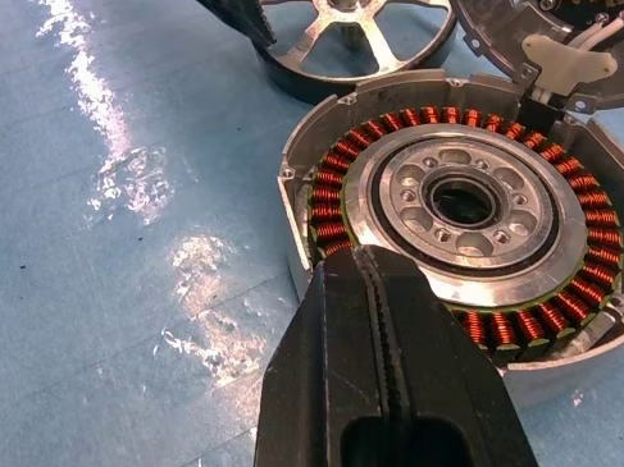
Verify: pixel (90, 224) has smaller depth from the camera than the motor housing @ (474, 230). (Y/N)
N.
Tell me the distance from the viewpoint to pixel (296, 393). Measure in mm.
65 mm, roughly.
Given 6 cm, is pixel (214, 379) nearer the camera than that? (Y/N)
N.
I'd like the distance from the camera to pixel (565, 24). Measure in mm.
Roughly 134 mm from the viewpoint.
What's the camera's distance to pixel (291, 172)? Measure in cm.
Estimated at 13.1 cm.
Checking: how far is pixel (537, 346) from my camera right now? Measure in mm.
It's 112 mm away.
